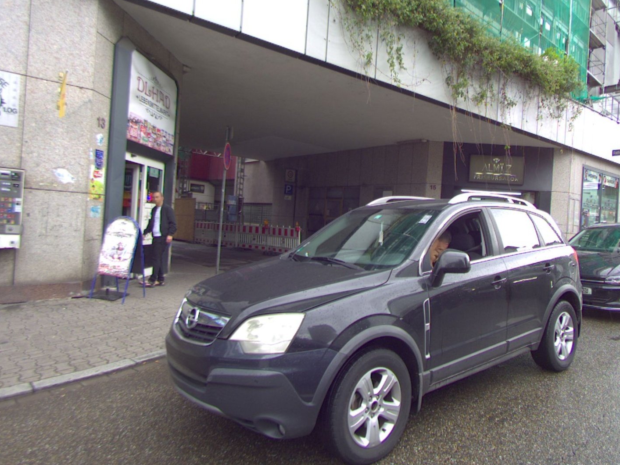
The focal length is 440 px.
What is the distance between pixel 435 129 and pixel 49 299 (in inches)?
472

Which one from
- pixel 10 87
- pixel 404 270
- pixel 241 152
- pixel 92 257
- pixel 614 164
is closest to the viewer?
pixel 404 270

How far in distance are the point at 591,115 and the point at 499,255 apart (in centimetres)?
1510

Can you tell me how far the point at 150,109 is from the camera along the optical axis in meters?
8.10

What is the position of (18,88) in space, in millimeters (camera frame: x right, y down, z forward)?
(-3990, -1914, 6222)

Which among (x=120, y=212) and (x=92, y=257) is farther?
(x=120, y=212)

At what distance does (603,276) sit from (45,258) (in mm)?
8190

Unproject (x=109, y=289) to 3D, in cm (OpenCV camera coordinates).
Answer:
(-313, 86, 709)

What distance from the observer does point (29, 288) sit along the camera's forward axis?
6.38 m

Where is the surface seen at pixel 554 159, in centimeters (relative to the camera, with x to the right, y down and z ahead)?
(887, -252, 1517)

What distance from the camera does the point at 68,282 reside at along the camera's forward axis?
6.64 m

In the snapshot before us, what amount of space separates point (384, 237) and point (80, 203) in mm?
4646

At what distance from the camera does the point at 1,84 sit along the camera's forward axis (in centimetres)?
611

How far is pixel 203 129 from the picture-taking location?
57.1 feet

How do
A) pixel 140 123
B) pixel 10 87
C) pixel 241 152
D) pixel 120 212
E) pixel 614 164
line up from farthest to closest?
pixel 241 152 → pixel 614 164 → pixel 120 212 → pixel 140 123 → pixel 10 87

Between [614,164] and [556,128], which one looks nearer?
[556,128]

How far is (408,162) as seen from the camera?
1637 centimetres

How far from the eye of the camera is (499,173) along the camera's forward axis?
15.4m

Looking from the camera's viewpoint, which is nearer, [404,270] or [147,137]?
[404,270]

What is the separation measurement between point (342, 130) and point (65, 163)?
1048cm

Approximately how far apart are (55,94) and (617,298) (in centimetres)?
866

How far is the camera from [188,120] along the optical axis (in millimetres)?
15981

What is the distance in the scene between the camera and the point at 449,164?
51.1 feet
